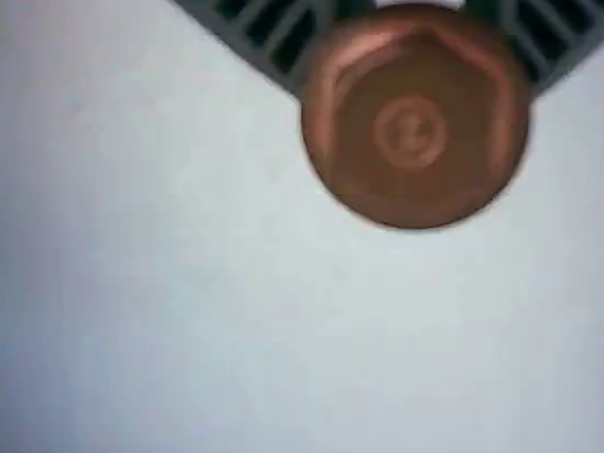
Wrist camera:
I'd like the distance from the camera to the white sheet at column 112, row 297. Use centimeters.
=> Around 31 cm
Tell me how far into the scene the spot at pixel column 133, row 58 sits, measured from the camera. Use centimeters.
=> Around 32 cm
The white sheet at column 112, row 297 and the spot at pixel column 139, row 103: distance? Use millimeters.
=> Around 124 mm
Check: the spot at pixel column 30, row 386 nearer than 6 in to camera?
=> No
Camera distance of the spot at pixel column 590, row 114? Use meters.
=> Around 0.31 m
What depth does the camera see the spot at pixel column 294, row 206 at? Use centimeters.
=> Around 31 cm
